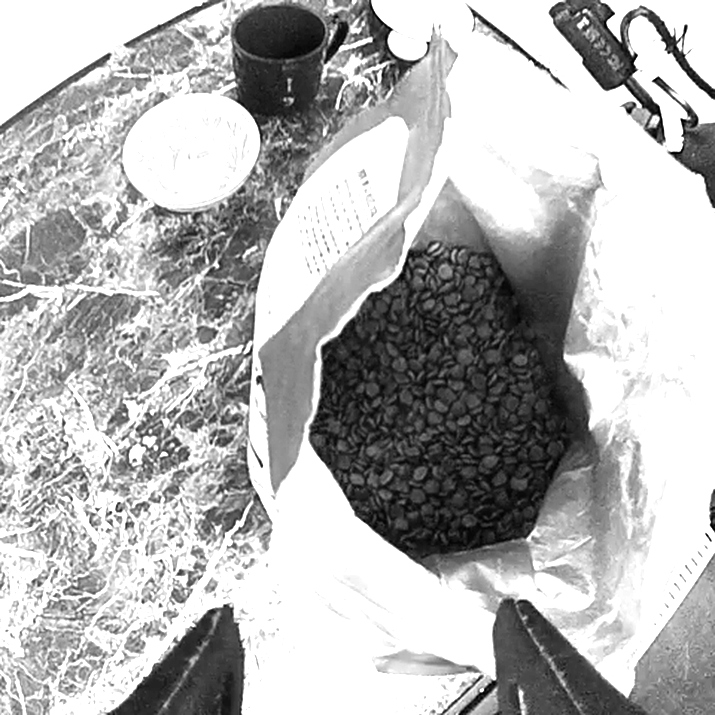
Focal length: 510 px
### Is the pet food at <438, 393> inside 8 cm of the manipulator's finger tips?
no

